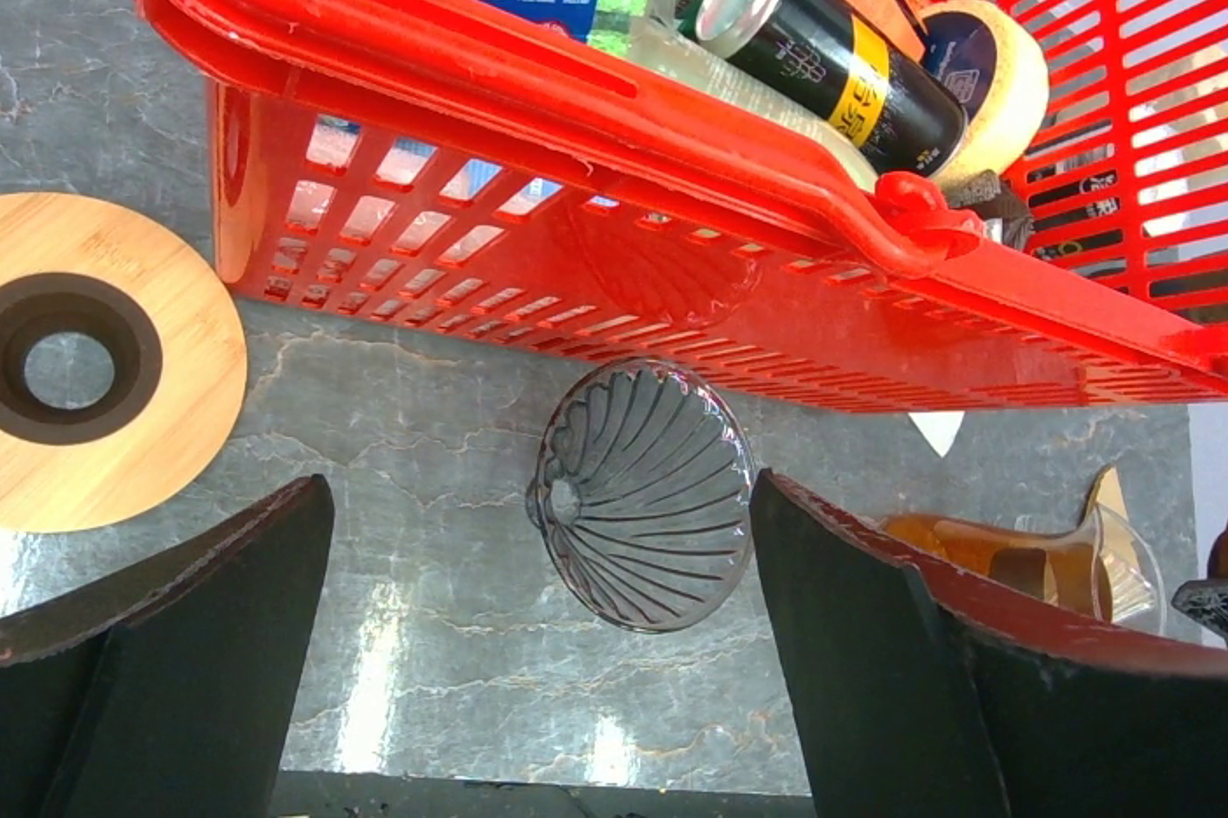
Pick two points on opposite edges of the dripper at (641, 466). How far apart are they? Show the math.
True span: about 10.8 cm
Edges: (629, 630), (650, 360)
Span in the image = sqrt((650 - 629)^2 + (630 - 360)^2) = 271 px
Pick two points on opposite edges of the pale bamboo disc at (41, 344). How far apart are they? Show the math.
True span: about 11.7 cm
Edges: (41, 193), (41, 532)
Span in the image = 532 - 193 = 339 px
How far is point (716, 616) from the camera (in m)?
0.413
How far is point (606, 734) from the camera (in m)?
0.368
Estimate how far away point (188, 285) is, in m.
0.282
